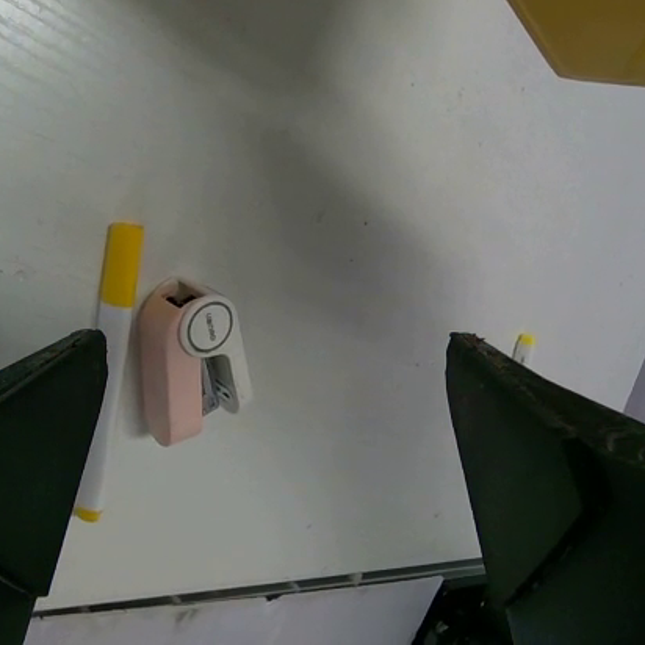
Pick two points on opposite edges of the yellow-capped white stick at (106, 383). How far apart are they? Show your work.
Real span ≈ 12.2 cm
Endpoints: (89, 522), (126, 225)
Span in pixels = sqrt((126 - 89)^2 + (522 - 225)^2) = 299 px
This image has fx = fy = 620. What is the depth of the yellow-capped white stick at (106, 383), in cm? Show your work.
Distance = focal length * real span / span in pixels = 620 * 12.2 / 299 = 25.3 cm
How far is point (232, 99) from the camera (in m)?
0.251
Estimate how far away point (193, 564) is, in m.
0.310
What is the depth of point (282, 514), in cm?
35.0
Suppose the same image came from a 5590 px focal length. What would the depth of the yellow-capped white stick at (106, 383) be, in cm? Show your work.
Distance = focal length * real span / span in pixels = 5590 * 12.2 / 299 = 228.1 cm
